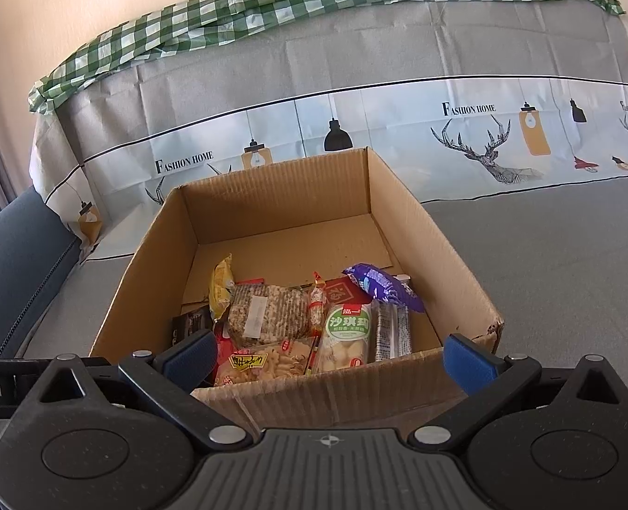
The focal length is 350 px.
[request] farther from camera: the green-labelled pack at pixel (346,336) than the spot at (193,221)? Answer in JSON.
[reply] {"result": false}
[request] Please verify whether the lens is less than 0.7 metres from the purple wrapper at pixel (382,288). Answer in JSON.
[reply] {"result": true}
[request] How far into the scene is the spot at (526,263), counting from the camera (meters)? Answer in JSON.
[reply] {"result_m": 0.39}
[request] Tell me how far it is between the spot at (193,221) and the spot at (48,226). Use meters. Answer in JSON.
[reply] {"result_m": 0.35}
[request] How far is the spot at (257,395) from me, looking through this camera (meters)? Answer in JSON.
[reply] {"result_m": 0.18}
[request] Could you check which is nearer to the camera, the spot at (48,226) or the spot at (385,371)? Answer in JSON.
[reply] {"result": "spot at (385,371)"}
[request] Estimate the distance between the camera and the spot at (65,64). Use meters. Answer in JSON.
[reply] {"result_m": 0.55}
